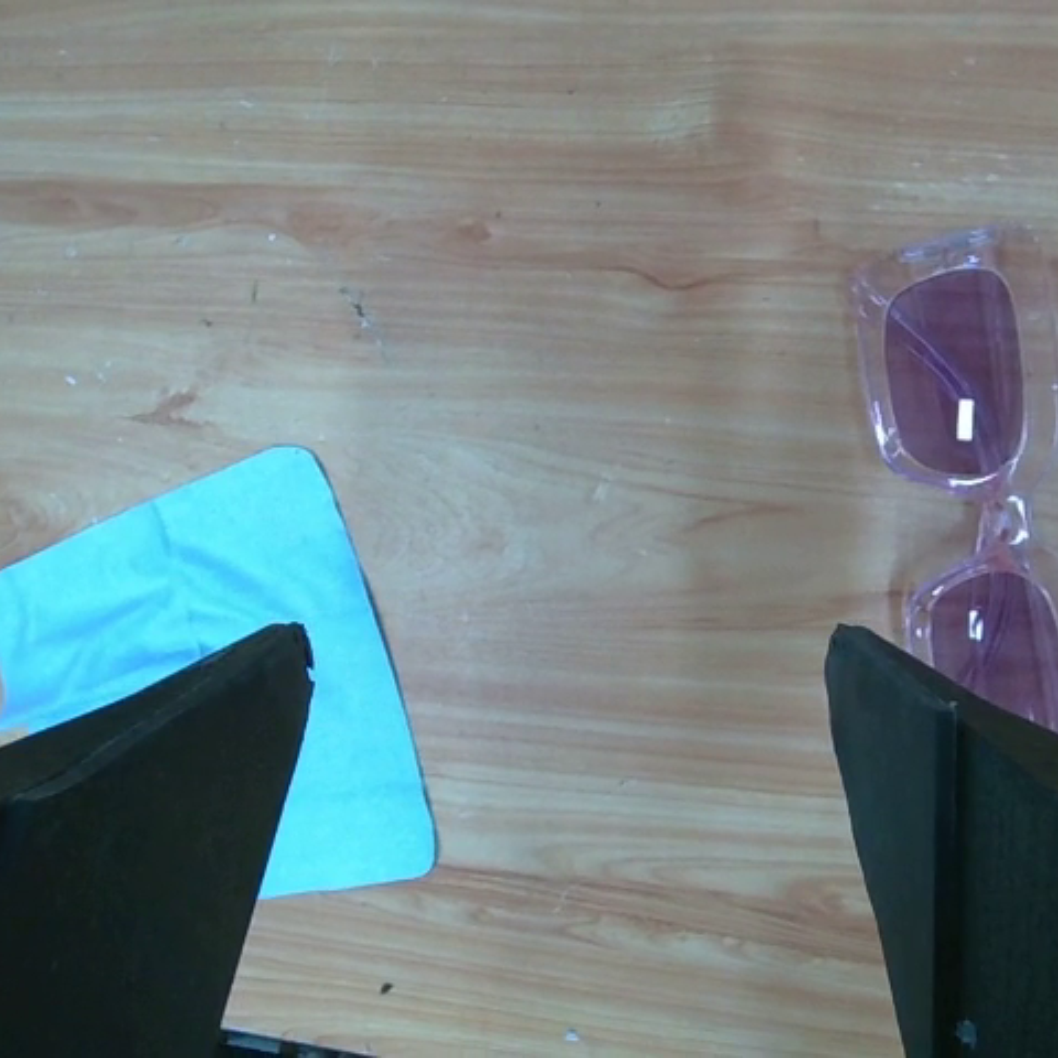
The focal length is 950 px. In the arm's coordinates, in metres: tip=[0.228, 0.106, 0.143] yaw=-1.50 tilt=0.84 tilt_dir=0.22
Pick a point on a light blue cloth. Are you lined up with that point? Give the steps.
Light blue cloth: at (223, 560)
Where the gripper would land if lowered vertically: (655, 574)
Gap right in the image ≈ -0.136 m
Gap up in the image ≈ 0.002 m
Image right, in the arm's axes = (cos(yaw), sin(yaw)) = (cos(-1.50), sin(-1.50)) = (0.071, -0.997)
Image up, in the arm's axes = (-sin(yaw), cos(yaw)) = (0.997, 0.071)
Move = gap right * image right + gap up * image up = -0.136 * (0.071, -0.997) + 0.002 * (0.997, 0.071) = (-0.008, 0.136) m
New position = tip + move = (0.228, 0.106) + (-0.008, 0.136) = (0.220, 0.242) m
Length of the move = sqrt((-0.008)^2 + 0.136^2) = 0.136 m
Lined up (within 0.02 m)? 0.136 >= 0.02, so no
